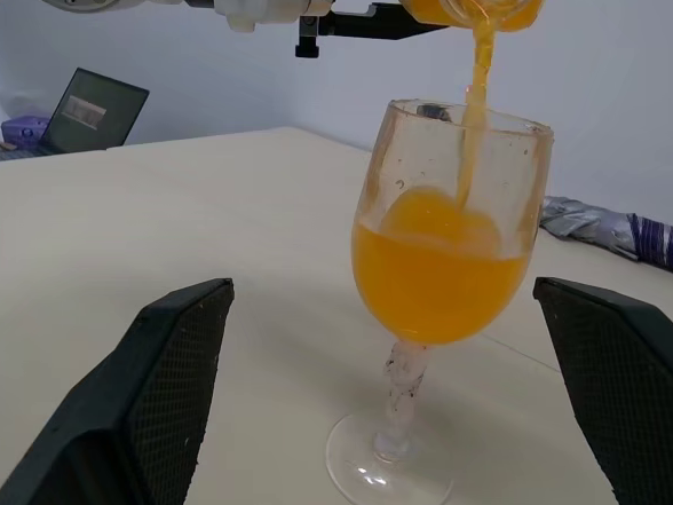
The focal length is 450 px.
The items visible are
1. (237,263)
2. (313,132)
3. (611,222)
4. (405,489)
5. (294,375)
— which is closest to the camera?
(405,489)

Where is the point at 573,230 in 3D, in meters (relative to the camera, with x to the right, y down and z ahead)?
(0.287, -0.026, 0.539)

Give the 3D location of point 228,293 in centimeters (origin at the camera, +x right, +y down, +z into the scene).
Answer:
(-2.4, 0.9, 10.0)

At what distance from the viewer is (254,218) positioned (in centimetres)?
49.3

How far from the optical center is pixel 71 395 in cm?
6.1

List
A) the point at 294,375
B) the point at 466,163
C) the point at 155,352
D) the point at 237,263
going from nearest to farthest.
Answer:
the point at 155,352, the point at 466,163, the point at 294,375, the point at 237,263

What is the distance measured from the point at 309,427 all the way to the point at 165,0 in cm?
23.5

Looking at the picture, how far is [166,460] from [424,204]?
0.12 metres

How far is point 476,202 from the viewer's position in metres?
0.15

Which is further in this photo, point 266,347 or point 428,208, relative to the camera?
point 266,347

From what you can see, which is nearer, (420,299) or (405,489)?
(420,299)

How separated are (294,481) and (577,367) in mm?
170

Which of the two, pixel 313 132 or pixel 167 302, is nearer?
pixel 167 302

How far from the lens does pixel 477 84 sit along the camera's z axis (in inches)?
7.09

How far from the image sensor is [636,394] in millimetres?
69

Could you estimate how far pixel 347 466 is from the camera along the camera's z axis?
0.23m

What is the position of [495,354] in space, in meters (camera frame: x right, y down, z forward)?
(0.113, 0.073, 0.320)

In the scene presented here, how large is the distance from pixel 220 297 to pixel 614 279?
0.48 metres

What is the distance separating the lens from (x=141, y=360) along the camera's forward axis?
6.5 cm

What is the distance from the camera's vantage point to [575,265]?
48.4 cm

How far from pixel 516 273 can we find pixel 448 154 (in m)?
0.06

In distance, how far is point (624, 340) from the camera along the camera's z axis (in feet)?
0.24
